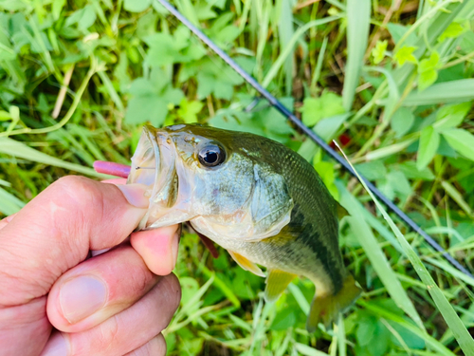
What's the z-distance of the pink soft plastic lure from the camera?
Answer: From the viewpoint of this photo, the pink soft plastic lure is 13.0 cm away.
What's the distance to pixel x=284, y=0 from the camera position?
Answer: Measured from the camera, pixel x=284, y=0 is 19.1 cm away.
Which of pixel x=325, y=290 and pixel x=81, y=222 is the camera farther from?
Answer: Ranking pixel x=325, y=290 and pixel x=81, y=222 by depth, the farther comes out as pixel x=325, y=290.
How far off is the fish from whoever took this picture?
Answer: The fish lies at roughly 12.3 cm from the camera.
Camera-to-pixel x=191, y=139 range?
Answer: Pixel x=191, y=139 lies at roughly 11.6 cm from the camera.
